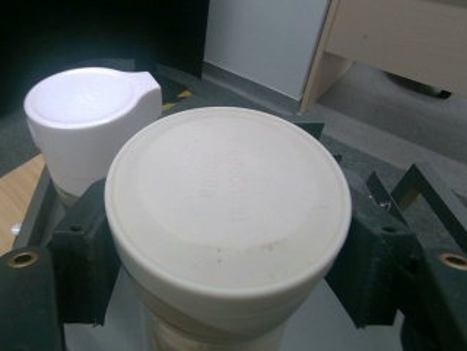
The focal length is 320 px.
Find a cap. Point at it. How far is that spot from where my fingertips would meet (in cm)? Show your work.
Where the fingertips would meet: pixel (212, 194), depth ≈ 11.2 cm
Cap: pixel (228, 198), depth ≈ 7.2 cm
Forward = object depth − fingertip depth = 7.2 − 11.2 = -4.0 cm
Right of the fingertips ≈ 0.0 cm
Down from the fingertips ≈ -0.1 cm
Straight-line distance = √(forward² + right² + down²) = √((-4.0)² + 0.0² + (-0.1)²) = 4.0 cm
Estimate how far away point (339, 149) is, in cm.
151.0
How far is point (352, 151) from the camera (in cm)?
149.7
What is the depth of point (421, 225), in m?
1.200
